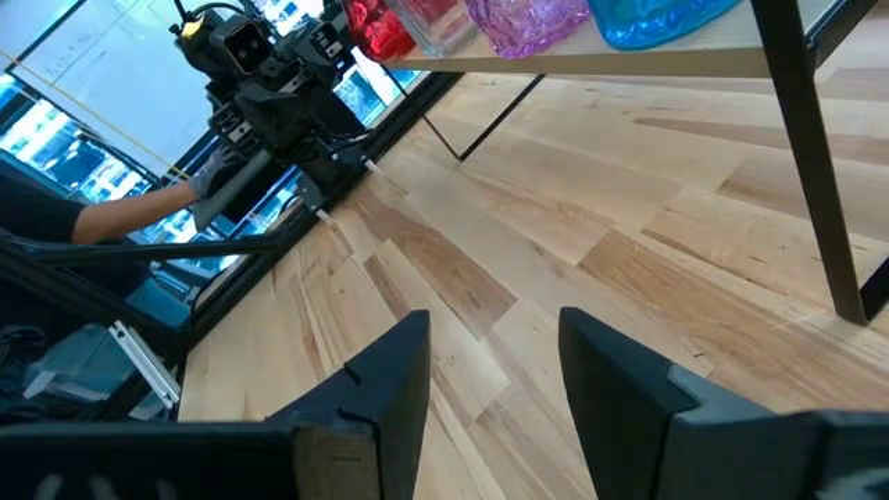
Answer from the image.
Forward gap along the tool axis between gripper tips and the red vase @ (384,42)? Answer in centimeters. Estimated 35.5 cm.
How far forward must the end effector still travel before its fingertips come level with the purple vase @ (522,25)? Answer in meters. Roughly 0.149 m.
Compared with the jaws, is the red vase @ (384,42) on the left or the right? Left for the red vase @ (384,42).
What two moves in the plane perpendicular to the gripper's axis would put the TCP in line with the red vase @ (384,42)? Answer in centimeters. You'd move 7.5 cm left and 8.9 cm up.
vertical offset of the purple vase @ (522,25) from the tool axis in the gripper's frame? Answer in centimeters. The gripper should go 8.2 cm up.
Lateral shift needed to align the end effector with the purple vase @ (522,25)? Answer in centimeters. Estimate: 2.3 cm right.
